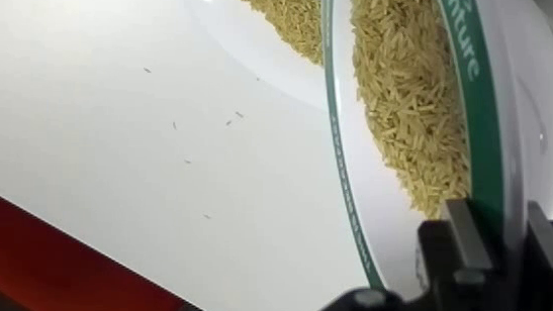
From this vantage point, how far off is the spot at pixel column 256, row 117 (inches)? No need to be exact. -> 23
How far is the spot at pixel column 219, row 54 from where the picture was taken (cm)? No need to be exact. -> 56
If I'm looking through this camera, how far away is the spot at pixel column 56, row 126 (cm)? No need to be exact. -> 79
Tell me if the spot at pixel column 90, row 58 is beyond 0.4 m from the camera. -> yes
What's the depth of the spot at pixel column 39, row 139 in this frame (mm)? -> 836
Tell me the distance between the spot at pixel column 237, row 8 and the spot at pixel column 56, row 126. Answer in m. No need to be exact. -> 0.38
